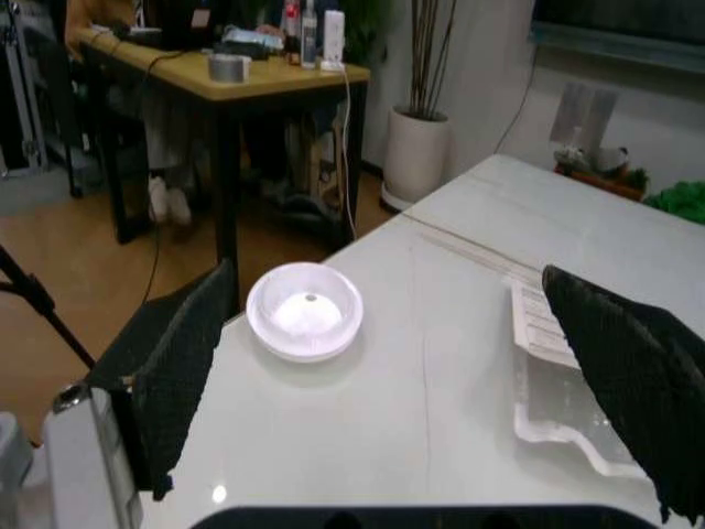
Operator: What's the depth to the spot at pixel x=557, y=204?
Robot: 56.7 cm
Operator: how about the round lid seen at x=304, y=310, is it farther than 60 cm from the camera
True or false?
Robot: false
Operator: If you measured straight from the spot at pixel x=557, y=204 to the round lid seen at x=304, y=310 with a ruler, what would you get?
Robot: 46.3 cm
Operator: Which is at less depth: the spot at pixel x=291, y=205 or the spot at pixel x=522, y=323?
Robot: the spot at pixel x=522, y=323
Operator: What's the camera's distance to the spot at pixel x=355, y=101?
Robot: 153.3 cm
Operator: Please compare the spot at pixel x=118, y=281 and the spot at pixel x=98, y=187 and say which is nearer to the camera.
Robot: the spot at pixel x=118, y=281
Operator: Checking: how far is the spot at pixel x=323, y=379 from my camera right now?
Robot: 25.7 cm
